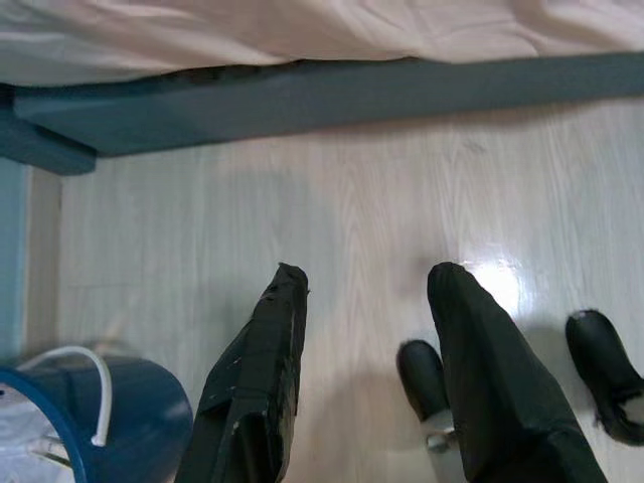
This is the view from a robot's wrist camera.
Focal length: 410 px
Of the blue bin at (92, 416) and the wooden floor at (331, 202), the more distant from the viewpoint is the wooden floor.
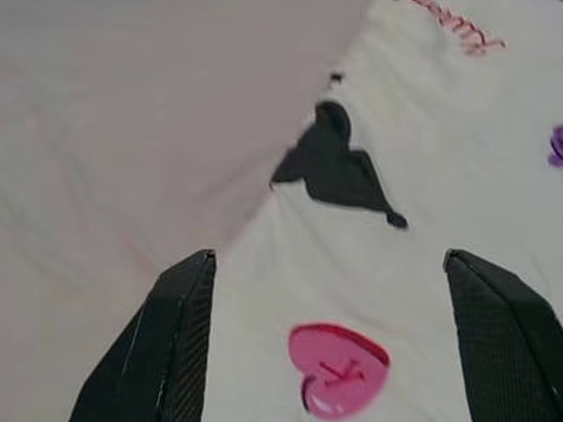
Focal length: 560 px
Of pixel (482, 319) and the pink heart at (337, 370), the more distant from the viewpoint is the pink heart at (337, 370).
